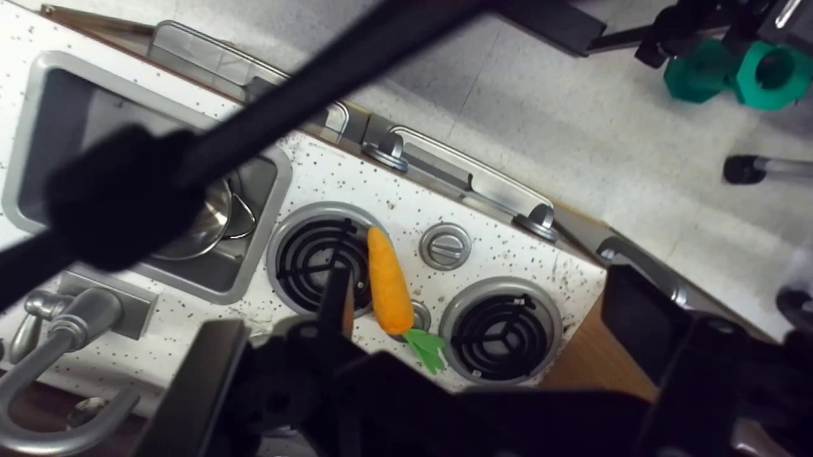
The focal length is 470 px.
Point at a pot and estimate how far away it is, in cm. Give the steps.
Pixel: (213, 226)
Opposite edges: (160, 259), (243, 200)
Apparent span = sqrt((243 - 160)^2 + (259 - 200)^2) = 102 px
Real span ≈ 10.8 cm
Distance from the camera = focal length * real span / apparent span = 470 * 10.8 / 102 = 49.8 cm
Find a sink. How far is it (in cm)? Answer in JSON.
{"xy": [28, 139], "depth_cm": 44.9}
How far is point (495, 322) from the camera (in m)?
0.486
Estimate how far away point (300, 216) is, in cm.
46.8
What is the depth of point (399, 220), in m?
0.477
